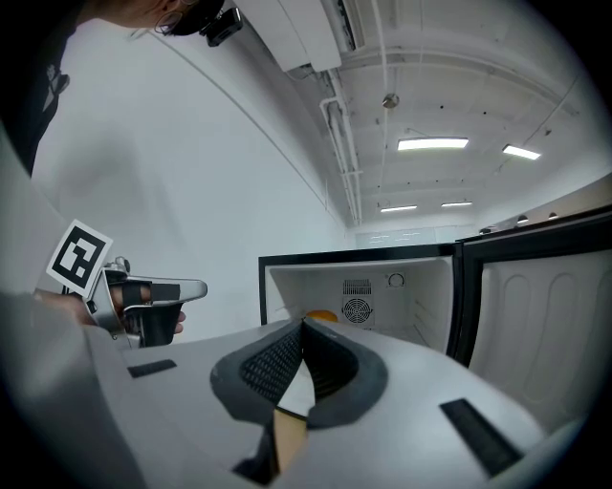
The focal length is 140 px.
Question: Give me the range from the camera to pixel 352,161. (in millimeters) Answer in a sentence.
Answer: From where the picture was taken, pixel 352,161 is about 1940 millimeters away.

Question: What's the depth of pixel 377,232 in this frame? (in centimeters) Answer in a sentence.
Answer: Looking through the camera, pixel 377,232 is about 439 centimeters away.

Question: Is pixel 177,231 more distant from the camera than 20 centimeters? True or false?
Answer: True

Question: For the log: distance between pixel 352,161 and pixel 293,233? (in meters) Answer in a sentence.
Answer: Measured in 3D, the distance from pixel 352,161 to pixel 293,233 is 1.62 meters.

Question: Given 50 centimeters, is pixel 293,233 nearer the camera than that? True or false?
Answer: False

